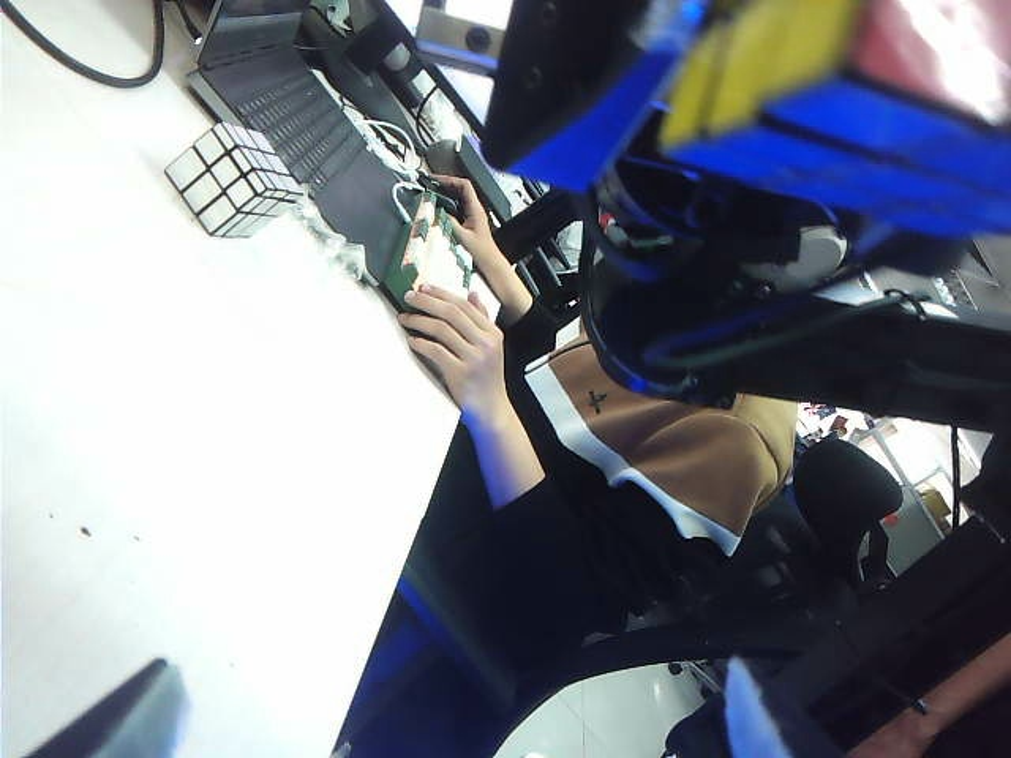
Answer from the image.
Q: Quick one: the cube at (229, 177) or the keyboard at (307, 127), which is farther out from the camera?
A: Looks like the keyboard.
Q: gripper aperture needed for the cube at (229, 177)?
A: Close to 2.9 inches.
